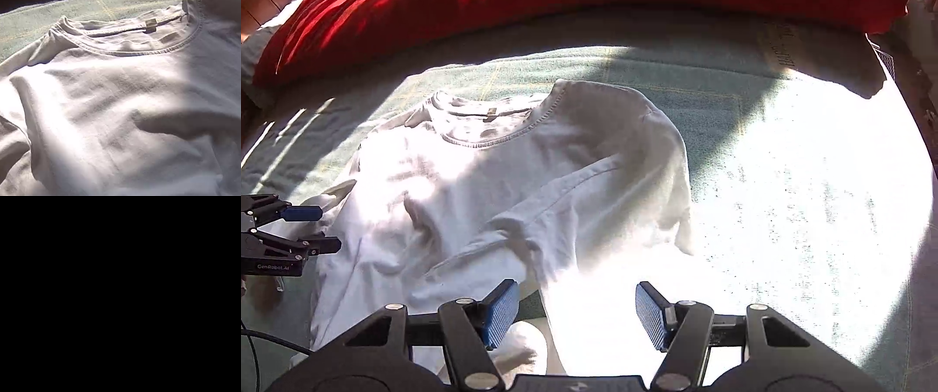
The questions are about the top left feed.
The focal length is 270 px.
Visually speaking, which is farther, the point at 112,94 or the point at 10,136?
the point at 112,94

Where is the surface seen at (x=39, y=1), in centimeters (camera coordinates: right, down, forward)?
(-11.3, -14.3, 37.0)

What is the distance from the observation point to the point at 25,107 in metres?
0.252

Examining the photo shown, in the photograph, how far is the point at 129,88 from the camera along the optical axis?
26.8 centimetres

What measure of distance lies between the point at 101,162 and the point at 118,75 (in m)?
0.097

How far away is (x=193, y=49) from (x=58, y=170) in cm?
20.2

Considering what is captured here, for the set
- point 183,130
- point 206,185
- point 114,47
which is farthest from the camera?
point 114,47

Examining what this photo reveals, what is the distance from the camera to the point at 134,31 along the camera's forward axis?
32.6cm

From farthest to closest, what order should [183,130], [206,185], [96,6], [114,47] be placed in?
[96,6] > [114,47] > [183,130] > [206,185]

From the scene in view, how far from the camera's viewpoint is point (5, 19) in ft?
1.135

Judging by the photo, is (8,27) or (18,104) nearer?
(18,104)

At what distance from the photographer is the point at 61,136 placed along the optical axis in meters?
0.232

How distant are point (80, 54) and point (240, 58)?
0.188 m

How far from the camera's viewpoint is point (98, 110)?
251mm

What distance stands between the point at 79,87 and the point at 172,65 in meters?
0.101

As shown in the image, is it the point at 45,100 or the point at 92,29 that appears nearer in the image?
the point at 45,100

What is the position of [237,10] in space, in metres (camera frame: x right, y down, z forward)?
(0.165, -0.127, 0.350)

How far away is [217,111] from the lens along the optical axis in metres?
0.251

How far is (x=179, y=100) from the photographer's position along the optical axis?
26.0 centimetres

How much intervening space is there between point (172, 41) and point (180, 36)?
15 mm

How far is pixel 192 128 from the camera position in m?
0.241

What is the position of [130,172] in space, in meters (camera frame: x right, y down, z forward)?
(0.008, 0.059, 0.214)

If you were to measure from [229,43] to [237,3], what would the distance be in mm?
77
